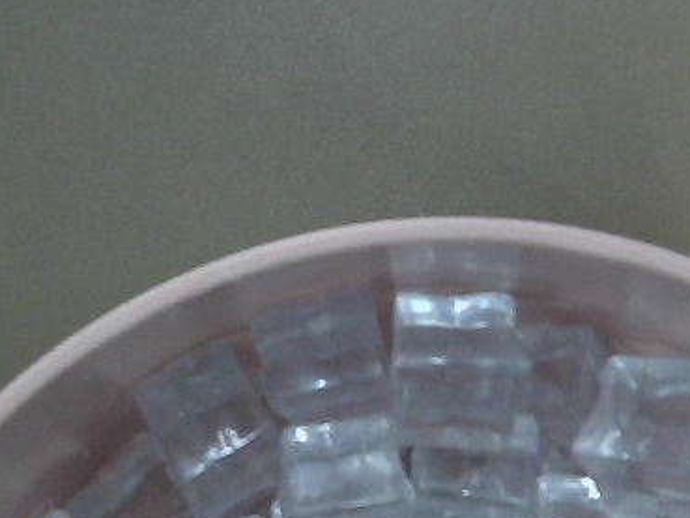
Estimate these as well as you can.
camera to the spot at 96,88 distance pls I'd say 0.228 m.
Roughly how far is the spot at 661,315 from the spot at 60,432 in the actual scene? approx 0.103 m
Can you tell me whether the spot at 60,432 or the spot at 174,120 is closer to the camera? the spot at 60,432
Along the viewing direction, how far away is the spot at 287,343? The spot at 287,343 sits about 0.154 m away.
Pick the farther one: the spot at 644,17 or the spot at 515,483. The spot at 644,17, by depth.
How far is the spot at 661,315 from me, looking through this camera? 0.144 m, roughly.
